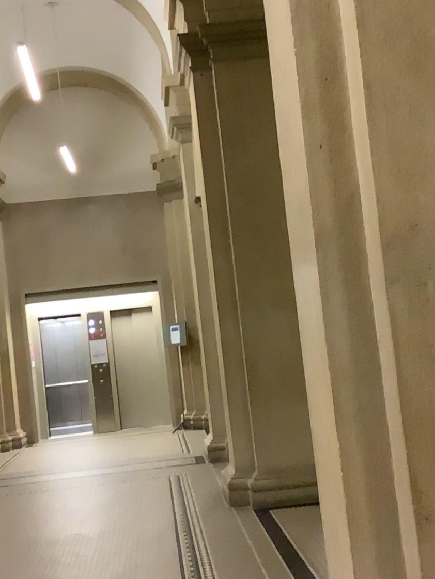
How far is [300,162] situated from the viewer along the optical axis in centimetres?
307

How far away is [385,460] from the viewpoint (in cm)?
293

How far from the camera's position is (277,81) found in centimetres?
318

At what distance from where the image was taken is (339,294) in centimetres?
304

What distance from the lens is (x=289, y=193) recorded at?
313 cm

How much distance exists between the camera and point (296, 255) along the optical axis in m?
3.15

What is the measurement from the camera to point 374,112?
2862 millimetres

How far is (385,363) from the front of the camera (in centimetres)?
288

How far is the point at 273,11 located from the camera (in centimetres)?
324
